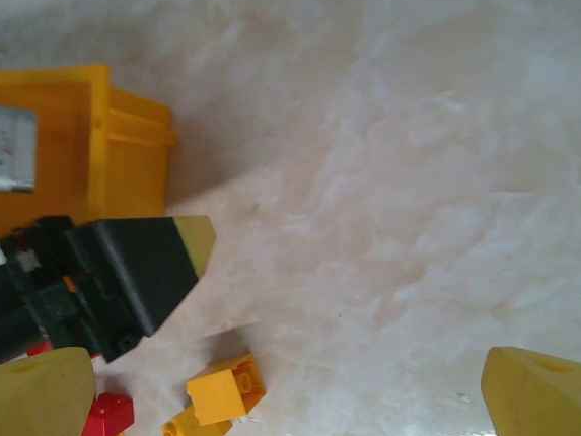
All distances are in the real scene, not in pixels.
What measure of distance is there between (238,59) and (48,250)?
179mm

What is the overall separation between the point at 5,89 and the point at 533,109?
328 millimetres

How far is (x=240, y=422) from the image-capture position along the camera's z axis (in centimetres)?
29.4

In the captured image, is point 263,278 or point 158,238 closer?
point 158,238

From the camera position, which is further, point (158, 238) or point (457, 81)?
point (457, 81)

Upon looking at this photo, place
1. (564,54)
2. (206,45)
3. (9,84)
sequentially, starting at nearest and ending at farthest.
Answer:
(564,54) < (9,84) < (206,45)

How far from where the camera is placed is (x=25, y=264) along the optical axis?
179 mm

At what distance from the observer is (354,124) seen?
259 mm

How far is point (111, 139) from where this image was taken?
0.783 feet

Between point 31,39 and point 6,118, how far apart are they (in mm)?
221

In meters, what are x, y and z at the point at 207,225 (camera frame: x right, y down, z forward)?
(-0.047, 0.004, 0.224)

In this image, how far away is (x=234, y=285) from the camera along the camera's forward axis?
29.3 cm

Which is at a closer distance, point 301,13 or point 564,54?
point 564,54

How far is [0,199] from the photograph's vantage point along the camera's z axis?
0.262 metres

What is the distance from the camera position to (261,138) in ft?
0.926

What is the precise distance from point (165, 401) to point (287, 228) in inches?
6.91

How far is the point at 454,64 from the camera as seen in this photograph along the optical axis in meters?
0.237

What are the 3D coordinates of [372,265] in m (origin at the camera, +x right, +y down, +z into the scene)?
(0.053, 0.030, 0.258)

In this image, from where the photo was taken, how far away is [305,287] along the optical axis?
274 millimetres

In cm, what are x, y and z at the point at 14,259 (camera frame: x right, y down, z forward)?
(-12.6, 1.9, 17.8)

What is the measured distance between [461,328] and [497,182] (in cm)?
8.9

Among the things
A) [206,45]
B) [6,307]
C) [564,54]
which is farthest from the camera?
[206,45]

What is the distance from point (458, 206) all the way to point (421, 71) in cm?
8.5
